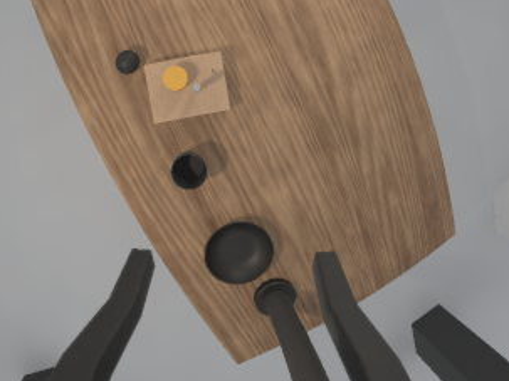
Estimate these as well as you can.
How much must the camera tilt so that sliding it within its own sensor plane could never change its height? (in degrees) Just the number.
19
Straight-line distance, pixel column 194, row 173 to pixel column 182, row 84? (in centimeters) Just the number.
16.5
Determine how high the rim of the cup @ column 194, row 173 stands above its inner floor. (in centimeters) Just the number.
5.5
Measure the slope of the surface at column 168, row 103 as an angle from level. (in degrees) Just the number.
0
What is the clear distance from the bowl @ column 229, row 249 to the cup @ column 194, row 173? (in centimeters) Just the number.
9.1
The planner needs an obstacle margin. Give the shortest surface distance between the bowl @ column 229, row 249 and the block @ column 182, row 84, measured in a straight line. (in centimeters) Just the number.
19.6
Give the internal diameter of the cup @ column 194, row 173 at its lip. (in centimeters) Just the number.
5.7
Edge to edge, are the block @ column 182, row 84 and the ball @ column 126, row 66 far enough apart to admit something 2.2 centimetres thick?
Nope.
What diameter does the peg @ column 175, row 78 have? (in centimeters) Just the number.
3.8
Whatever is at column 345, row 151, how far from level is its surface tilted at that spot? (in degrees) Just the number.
0
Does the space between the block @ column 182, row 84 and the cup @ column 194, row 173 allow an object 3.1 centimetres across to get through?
Yep.
